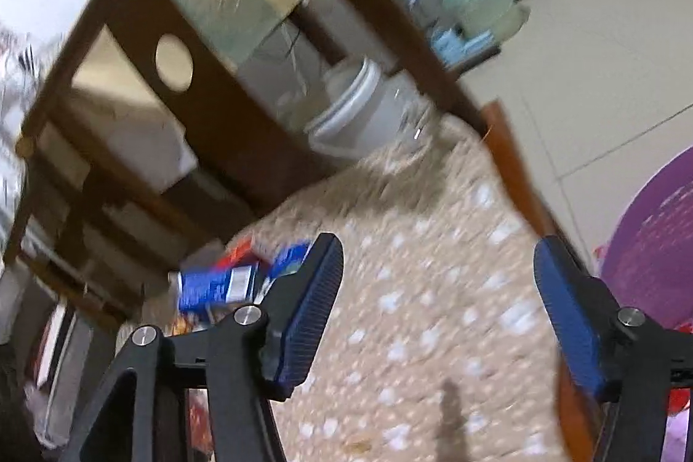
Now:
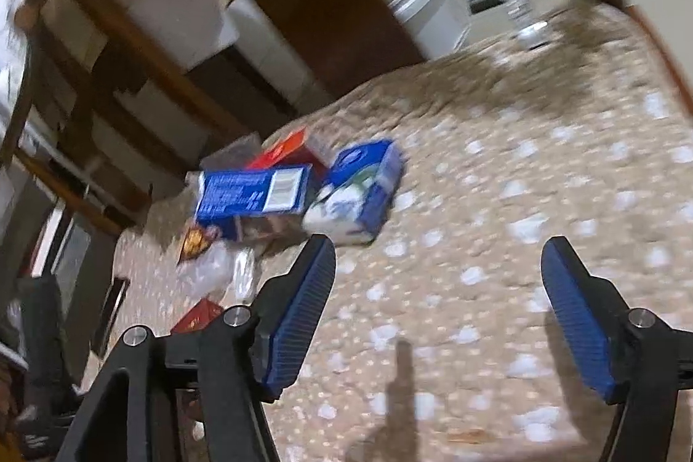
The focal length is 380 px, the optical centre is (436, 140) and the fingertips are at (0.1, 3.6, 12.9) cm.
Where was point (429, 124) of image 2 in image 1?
[340, 225]
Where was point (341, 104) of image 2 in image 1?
[276, 213]
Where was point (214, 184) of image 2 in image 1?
[189, 281]
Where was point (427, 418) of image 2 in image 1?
[332, 436]
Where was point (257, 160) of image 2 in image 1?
[220, 261]
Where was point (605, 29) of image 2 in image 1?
[449, 138]
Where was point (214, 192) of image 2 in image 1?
[189, 287]
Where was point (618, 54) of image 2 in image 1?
[461, 156]
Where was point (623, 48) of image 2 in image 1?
[464, 150]
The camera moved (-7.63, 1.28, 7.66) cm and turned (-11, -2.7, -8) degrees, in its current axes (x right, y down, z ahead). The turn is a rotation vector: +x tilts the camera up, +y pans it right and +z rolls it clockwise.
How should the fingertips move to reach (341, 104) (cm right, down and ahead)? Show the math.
Match in image 1: (276, 213)
Lens distortion: too large to triangulate
Depth by eye ≈ 31.1 cm
Right of the camera ≈ -8.0 cm
Down from the camera ≈ -3.1 cm
From the fingertips = (right, down, depth) - fingertips = (-8.0, -3.1, 31.1) - (0.1, 3.6, 12.9) = (-8.1, -6.7, 18.2) cm
Between the fingers? no
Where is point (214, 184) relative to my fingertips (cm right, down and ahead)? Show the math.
Match in image 1: (189, 281)
Lens distortion: too large to triangulate
Depth by eye ≈ 27.3 cm
Right of the camera ≈ -18.4 cm
Down from the camera ≈ 3.6 cm
From the fingertips = (right, down, depth) - fingertips = (-18.4, 3.6, 27.3) - (0.1, 3.6, 12.9) = (-18.5, 0.0, 14.4) cm
Between the fingers? no
